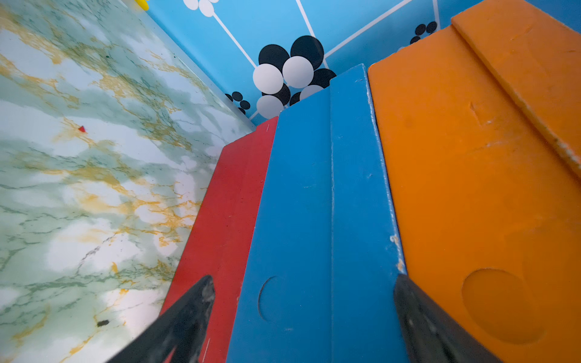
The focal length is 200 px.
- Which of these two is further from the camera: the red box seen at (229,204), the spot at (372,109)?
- The red box seen at (229,204).
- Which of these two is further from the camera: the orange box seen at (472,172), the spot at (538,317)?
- The orange box seen at (472,172).
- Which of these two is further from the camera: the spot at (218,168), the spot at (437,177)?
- The spot at (218,168).
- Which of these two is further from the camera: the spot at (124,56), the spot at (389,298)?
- The spot at (124,56).
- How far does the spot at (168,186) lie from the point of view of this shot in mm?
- 247 mm.
